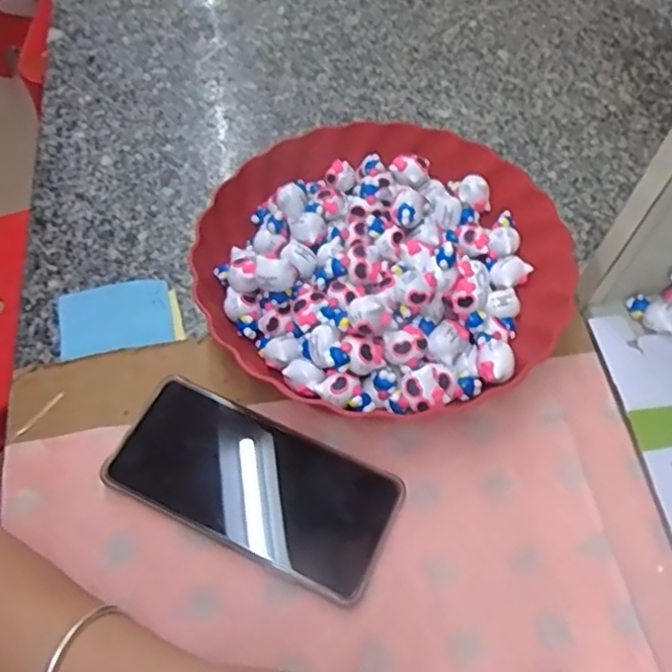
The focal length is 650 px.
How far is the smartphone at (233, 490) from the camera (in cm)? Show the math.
Edge pixels: (136, 424), (380, 548)
True span parallel to the image plane ≈ 16.2 cm
Span in pixels = sqrt((380 - 136)^2 + (548 - 424)^2) = 274 px
Distance = focal length * true span / span in pixels = 650 * 16.2 / 274 = 38.4 cm
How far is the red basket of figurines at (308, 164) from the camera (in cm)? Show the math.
Edge pixels: (190, 269), (577, 269)
True span parallel to the image plane ≈ 26.3 cm
Span in pixels = 577 - 190 = 387 px
Distance = focal length * true span / span in pixels = 650 * 26.3 / 387 = 44.2 cm
